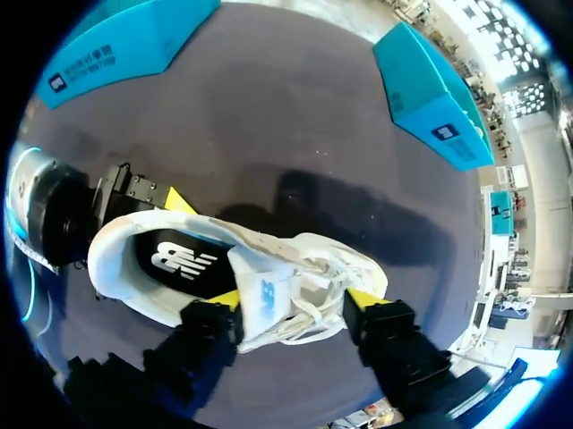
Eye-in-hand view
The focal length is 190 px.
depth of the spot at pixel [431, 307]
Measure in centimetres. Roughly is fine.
33 cm from the camera.
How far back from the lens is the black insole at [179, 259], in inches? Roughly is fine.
5 in.
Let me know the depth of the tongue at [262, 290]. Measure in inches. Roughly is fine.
Close to 4 in.
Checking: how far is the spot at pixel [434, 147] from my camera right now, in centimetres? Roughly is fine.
The spot at pixel [434, 147] sits about 35 cm away.
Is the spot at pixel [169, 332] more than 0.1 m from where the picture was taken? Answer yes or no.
Yes.
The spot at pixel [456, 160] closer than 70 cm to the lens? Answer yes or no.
Yes.
